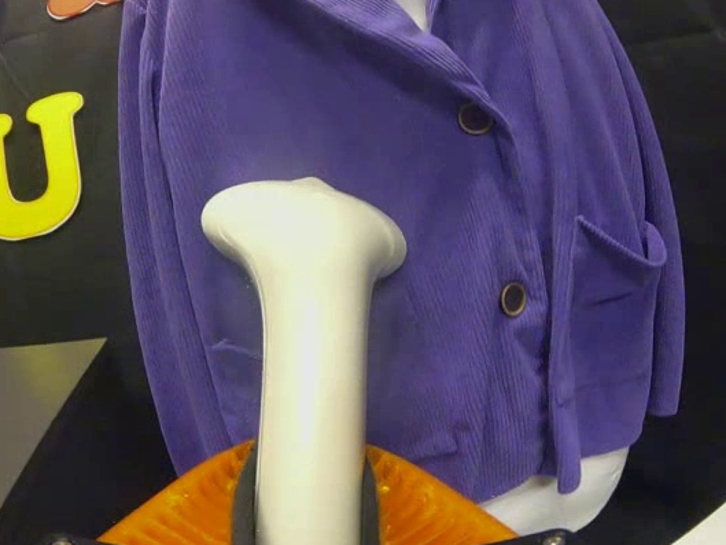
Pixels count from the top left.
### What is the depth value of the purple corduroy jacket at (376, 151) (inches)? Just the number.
10.1

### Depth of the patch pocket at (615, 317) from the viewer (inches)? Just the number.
11.3

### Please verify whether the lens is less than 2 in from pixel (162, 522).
no

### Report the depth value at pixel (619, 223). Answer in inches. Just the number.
10.9

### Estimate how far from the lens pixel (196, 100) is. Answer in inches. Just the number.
9.4

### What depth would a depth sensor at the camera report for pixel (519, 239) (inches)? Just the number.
10.3

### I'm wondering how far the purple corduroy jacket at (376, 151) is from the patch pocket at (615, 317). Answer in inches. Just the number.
8.4

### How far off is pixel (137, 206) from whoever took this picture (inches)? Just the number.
10.8

